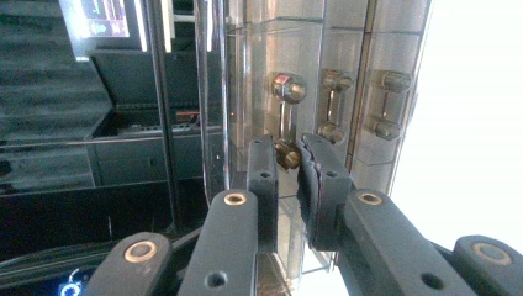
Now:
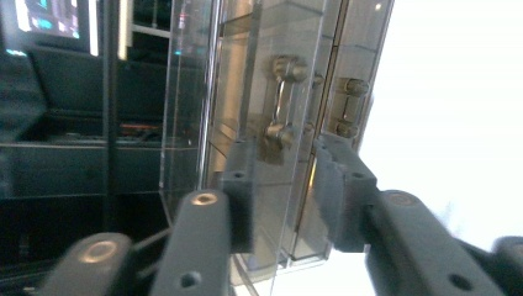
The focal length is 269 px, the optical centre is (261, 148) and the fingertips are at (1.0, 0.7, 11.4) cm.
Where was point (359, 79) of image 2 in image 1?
[399, 71]
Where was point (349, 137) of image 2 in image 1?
[391, 139]
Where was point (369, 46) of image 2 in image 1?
[411, 28]
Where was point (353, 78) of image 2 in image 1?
[391, 70]
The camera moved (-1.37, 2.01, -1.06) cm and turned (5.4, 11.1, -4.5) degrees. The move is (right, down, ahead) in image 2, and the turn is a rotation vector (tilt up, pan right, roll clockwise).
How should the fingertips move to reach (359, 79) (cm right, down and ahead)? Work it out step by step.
In image 1: (399, 71)
Lens distortion: small
With the camera's turn undone = (399, 71) rotated by (-5.4, -11.1, 4.5) degrees = (340, 111)
Disparity in y = 111 − 79 = 32 px
Pixels from centre = 111 − 148 = -37 px
Depth = (focal length × move down − pixels from centre × move ahead) ÷ disparity = (269 × 2.01 − (-37) × (-1.06)) ÷ 32 = (540.69 − 39.22) ÷ 32 = 501.47 ÷ 32 = 15.7 cm
Right of the camera = (x − centre x) × depth ÷ focal length = (359 − 261) × 15.7 ÷ 269 = 5.7 cm
Down from the camera = (y − centre y) × depth ÷ focal length = (79 − 148) × 15.7 ÷ 269 = -4.0 cm
From the fingertips = (right, down, depth) − fingertips = (5.7, -4.0, 15.7) − (1.0, 0.7, 11.4) = (4.7, -4.7, 4.3) cm
Is that point where the fingertips would close? no
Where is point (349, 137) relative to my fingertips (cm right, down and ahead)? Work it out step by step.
In image 1: (391, 139)
Lens distortion: small
With the camera's turn undone = (391, 139) rotated by (-5.4, -11.1, 4.5) degrees = (331, 172)
Disparity in y = 172 − 137 = 35 px
Pixels from centre = 172 − 148 = 24 px
Depth = (focal length × move down − pixels from centre × move ahead) ÷ disparity = (269 × 2.01 − 24 × (-1.06)) ÷ 35 = (540.69 − (-25.44)) ÷ 35 = 566.13 ÷ 35 = 16.2 cm
Right of the camera = (x − centre x) × depth ÷ focal length = (349 − 261) × 16.2 ÷ 269 = 5.3 cm
Down from the camera = (y − centre y) × depth ÷ focal length = (137 − 148) × 16.2 ÷ 269 = -0.7 cm
From the fingertips = (right, down, depth) − fingertips = (5.3, -0.7, 16.2) − (1.0, 0.7, 11.4) = (4.3, -1.4, 4.8) cm
Is that point where the fingertips would close? no
